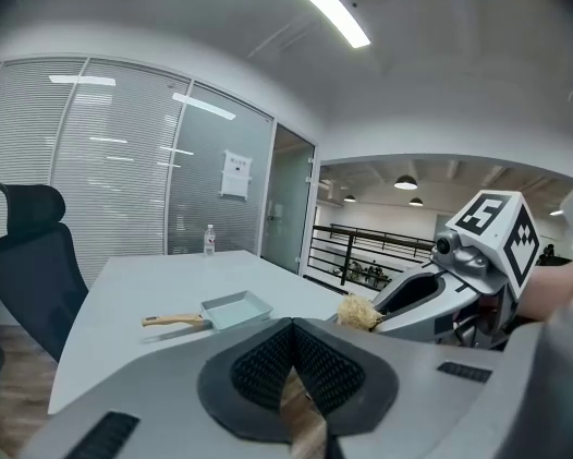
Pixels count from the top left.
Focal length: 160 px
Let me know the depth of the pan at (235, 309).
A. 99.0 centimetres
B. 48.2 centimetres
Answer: B
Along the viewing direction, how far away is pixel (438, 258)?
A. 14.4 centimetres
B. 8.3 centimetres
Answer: A
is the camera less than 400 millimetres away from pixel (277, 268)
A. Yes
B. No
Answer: B
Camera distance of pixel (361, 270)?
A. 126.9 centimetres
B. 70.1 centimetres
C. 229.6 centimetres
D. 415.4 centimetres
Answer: C
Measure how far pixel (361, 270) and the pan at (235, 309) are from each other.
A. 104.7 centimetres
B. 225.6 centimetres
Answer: B
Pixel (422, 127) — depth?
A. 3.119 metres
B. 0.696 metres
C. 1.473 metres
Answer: C
